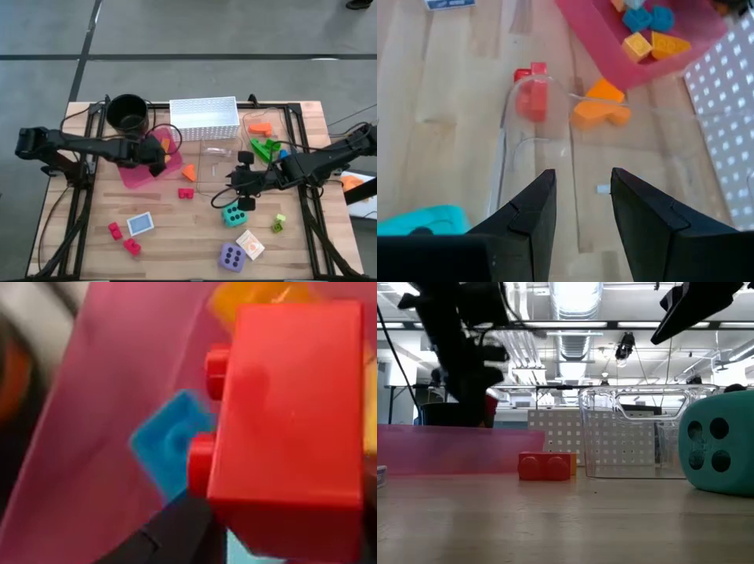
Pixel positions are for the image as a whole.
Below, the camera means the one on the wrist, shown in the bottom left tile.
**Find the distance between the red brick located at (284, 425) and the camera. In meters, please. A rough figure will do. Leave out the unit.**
0.07

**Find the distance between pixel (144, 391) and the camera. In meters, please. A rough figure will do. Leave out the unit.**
0.22

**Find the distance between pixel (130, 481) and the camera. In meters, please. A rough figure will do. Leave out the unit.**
0.22

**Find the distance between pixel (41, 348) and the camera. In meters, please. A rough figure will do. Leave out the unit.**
0.26

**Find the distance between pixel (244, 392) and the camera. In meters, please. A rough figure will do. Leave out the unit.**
0.07

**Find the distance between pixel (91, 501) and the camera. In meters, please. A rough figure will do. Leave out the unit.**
0.22

